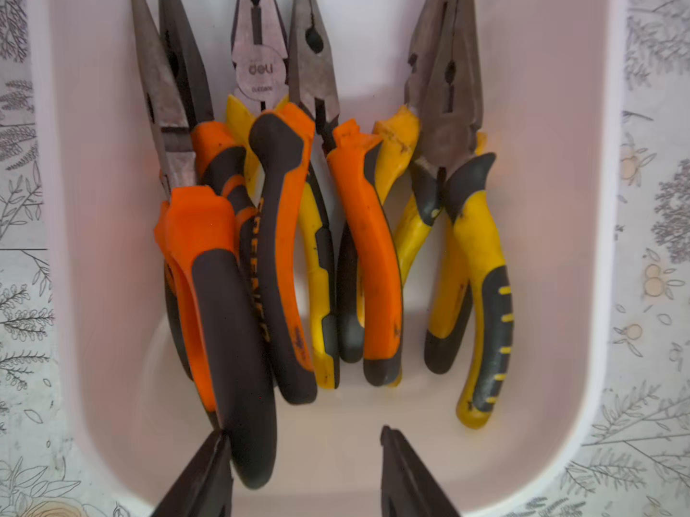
How far away does point (222, 75) sit from the point where this was shot? Give it in millimeters. -> Its depth is about 136 mm.
Using depth, how far is point (606, 138) from point (113, 0)? Give it in millimeters. -> Roughly 164 mm in a straight line.
Point (578, 162) — depth? Give it in millimeters. -> Close to 103 mm.
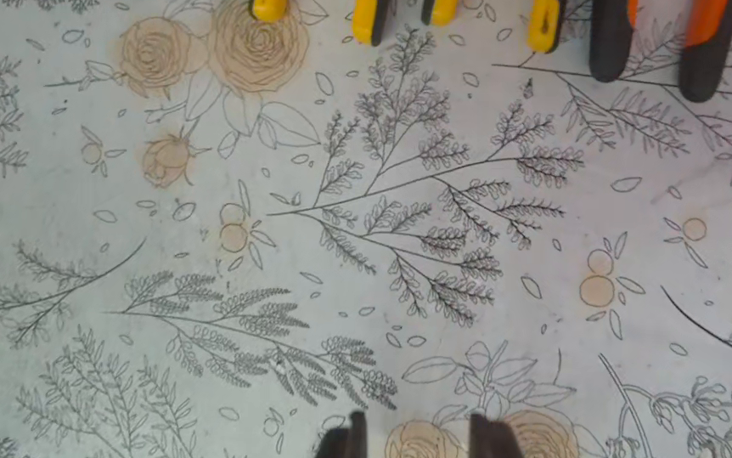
How far away does point (166, 454) sit from the point where this was shot? Give it in millimeters. -> Its depth is about 236 mm.
Using depth, how far is point (178, 421) from point (312, 157)? Give it in millimeters. -> Roughly 106 mm in a straight line.
Point (670, 340) — depth? Give it in millimeters. -> Close to 212 mm.
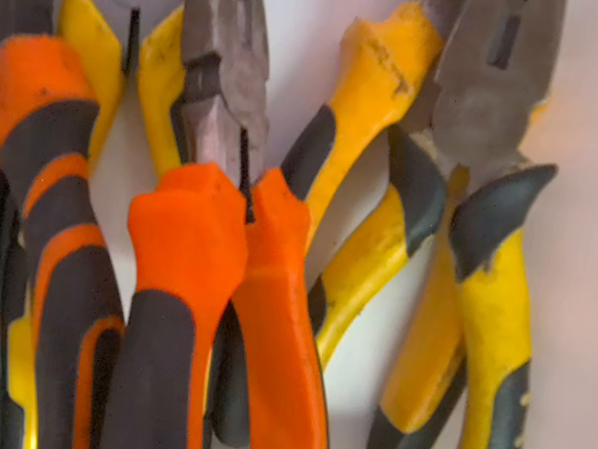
How far away does point (550, 140) sit from the point where this was shot? Give it in millimeters. -> Its depth is about 137 mm.
Using depth, how far is point (33, 87) from point (550, 140)? Give it in millimeters. -> Roughly 115 mm in a straight line.
Point (243, 96) — depth? Give it in millimeters. -> Close to 110 mm.
